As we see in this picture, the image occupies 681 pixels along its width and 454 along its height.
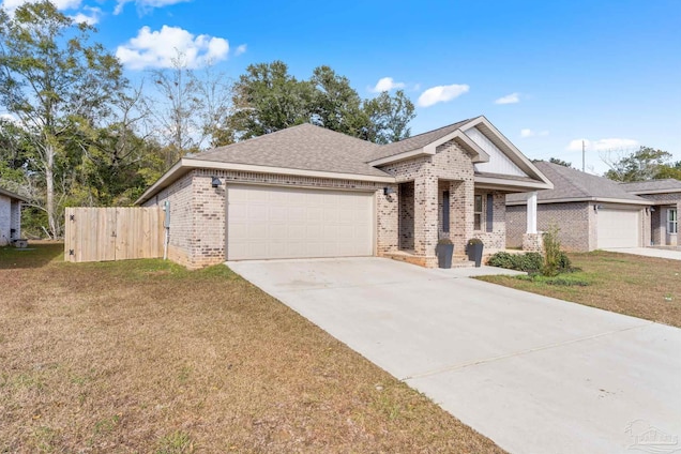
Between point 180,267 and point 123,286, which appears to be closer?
point 123,286

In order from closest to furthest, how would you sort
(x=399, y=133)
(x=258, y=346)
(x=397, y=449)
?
(x=397, y=449)
(x=258, y=346)
(x=399, y=133)

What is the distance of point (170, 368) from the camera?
3.55 meters

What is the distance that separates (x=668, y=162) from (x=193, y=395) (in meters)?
58.0

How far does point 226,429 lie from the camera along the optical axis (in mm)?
2568

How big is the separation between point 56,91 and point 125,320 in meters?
26.5

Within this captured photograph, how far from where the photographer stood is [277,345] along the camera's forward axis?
4267 millimetres

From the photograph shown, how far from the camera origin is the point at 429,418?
109 inches

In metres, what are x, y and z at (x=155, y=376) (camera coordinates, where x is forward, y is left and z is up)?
(3.38, 1.77, -1.43)

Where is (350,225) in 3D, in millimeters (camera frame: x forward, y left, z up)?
(11350, -330, 54)

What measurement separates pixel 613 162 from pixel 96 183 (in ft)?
186

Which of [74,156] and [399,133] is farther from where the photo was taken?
[399,133]

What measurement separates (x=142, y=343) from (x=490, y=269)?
960 centimetres

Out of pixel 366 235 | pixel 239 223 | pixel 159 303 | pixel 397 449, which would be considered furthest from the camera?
pixel 366 235

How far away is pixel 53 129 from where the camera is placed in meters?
23.1

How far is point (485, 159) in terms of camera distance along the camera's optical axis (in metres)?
11.5

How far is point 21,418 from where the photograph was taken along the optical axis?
8.70 ft

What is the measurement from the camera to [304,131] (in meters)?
14.3

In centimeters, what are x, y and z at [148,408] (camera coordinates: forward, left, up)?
(282, 154, -145)

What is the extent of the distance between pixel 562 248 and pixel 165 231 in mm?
19698

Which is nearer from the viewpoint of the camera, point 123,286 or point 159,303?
point 159,303

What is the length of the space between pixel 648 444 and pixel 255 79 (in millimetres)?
33981

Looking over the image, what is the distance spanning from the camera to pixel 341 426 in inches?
104
